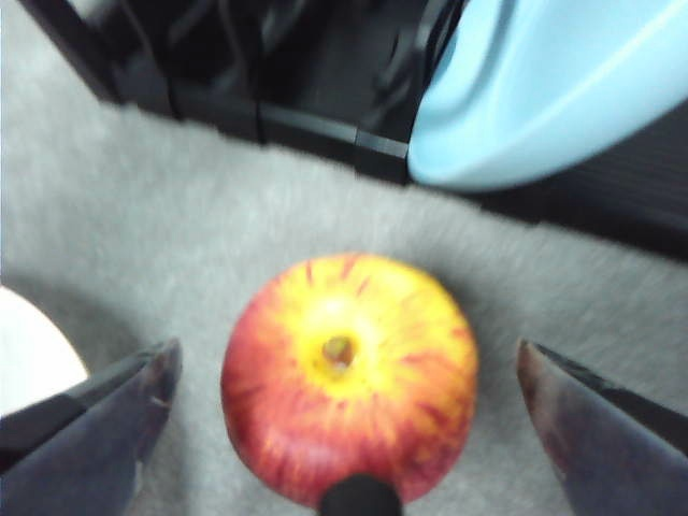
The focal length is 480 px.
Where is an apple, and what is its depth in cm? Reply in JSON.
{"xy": [349, 376], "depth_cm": 11.7}
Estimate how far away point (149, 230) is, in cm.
21.5
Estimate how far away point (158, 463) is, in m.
0.17
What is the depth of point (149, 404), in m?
0.11
